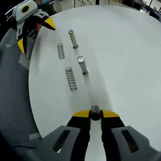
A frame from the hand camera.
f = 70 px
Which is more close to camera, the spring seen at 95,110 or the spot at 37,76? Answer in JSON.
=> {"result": "spring seen at 95,110"}
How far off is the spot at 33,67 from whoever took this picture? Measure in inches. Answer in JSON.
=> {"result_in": 8.0}
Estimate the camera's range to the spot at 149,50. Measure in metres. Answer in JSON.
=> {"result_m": 0.142}
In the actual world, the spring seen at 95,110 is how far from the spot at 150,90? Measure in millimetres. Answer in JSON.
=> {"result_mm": 156}
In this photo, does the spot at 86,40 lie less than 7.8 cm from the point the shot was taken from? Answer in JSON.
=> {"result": false}
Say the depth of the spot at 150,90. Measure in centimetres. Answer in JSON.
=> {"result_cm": 11.7}
